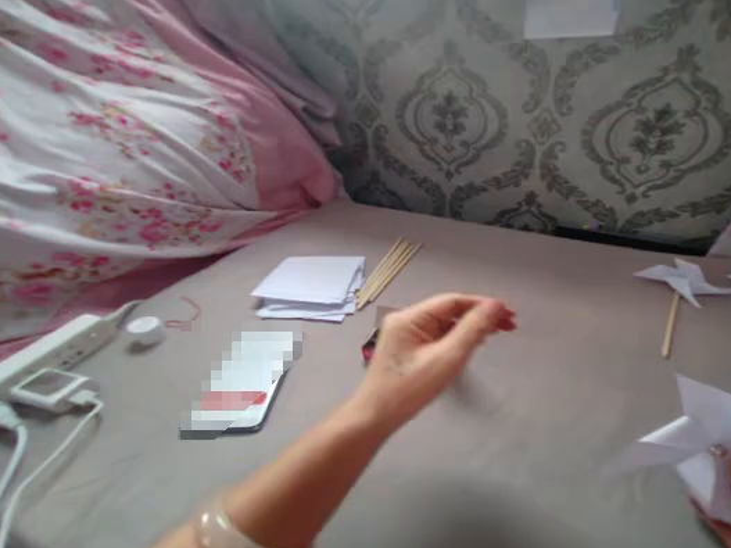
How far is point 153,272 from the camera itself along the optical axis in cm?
67.0

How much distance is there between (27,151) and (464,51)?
621 millimetres

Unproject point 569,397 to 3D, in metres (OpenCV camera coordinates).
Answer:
(0.197, 0.158, 0.403)

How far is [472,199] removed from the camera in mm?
890

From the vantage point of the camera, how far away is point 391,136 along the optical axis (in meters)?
0.876

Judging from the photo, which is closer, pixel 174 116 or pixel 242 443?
pixel 242 443

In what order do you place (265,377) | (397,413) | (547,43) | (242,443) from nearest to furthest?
1. (397,413)
2. (242,443)
3. (265,377)
4. (547,43)

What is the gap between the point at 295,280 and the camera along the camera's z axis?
2.011 ft

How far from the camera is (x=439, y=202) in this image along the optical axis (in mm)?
938

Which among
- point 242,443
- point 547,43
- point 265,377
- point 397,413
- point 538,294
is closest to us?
point 397,413

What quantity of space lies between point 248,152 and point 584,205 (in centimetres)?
58.6

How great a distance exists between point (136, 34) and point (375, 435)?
0.750m

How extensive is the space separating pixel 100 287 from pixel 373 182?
573 mm

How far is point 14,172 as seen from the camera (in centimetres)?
56.1

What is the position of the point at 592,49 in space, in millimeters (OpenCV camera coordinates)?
(328, -431, 584)

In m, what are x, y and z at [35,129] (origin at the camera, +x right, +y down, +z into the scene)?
(-0.377, -0.225, 0.590)

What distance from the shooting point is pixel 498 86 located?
69.5 centimetres

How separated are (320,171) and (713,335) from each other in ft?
2.331

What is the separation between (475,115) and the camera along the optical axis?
75.1 cm

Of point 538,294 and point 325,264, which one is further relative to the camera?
point 325,264

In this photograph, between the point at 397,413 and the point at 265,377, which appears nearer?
the point at 397,413

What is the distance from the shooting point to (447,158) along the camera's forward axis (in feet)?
2.772

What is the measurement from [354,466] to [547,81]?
28.54 inches
